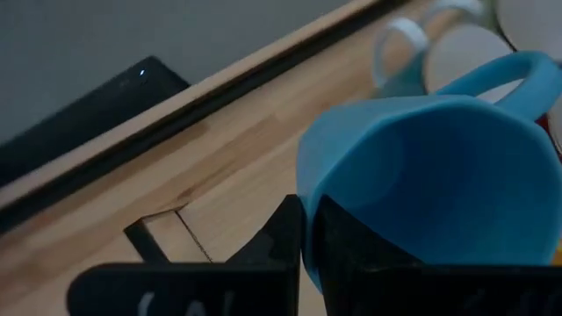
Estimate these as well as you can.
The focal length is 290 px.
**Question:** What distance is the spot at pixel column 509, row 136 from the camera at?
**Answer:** Roughly 0.096 meters.

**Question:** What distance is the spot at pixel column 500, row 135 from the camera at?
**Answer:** Roughly 0.099 meters.

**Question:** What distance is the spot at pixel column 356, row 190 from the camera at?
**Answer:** Roughly 0.161 meters.

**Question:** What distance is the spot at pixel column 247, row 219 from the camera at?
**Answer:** Roughly 0.298 meters.

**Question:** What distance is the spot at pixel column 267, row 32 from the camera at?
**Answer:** Roughly 0.359 meters.

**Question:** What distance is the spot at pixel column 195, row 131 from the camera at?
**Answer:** Roughly 0.340 meters.

